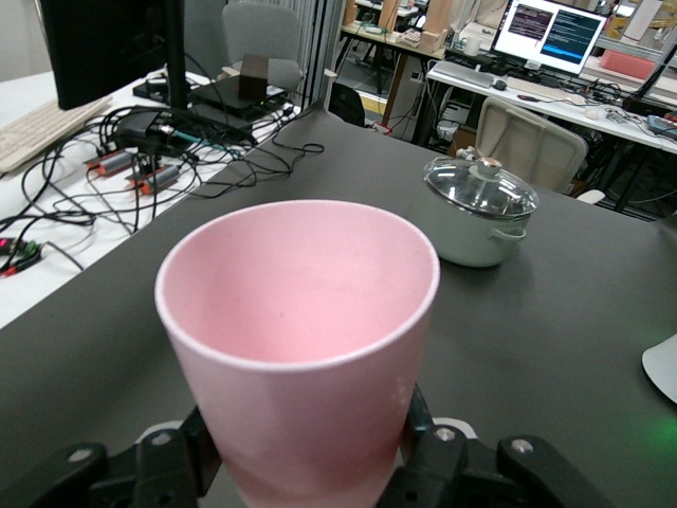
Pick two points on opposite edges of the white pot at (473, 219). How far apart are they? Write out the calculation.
True span ≈ 20.2 cm
Edges: (452, 260), (488, 164)
Span in the image = sqrt((488 - 452)^2 + (260 - 164)^2) = 103 px
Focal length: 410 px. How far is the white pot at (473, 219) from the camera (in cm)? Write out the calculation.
Depth = focal length * true span / span in the image = 410 * 20.2 / 103 = 80.4 cm
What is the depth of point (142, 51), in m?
0.90
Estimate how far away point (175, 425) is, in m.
0.12
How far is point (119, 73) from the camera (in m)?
0.85
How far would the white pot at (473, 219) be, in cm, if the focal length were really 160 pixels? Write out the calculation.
Depth = focal length * true span / span in the image = 160 * 20.2 / 103 = 31.4 cm
